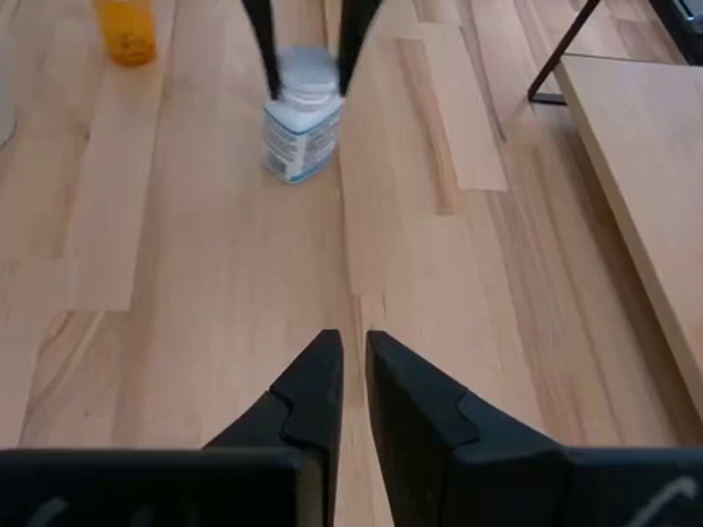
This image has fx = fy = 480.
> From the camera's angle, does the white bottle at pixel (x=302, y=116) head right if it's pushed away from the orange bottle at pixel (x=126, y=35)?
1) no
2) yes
2
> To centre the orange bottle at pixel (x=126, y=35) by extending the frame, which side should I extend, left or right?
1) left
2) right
1
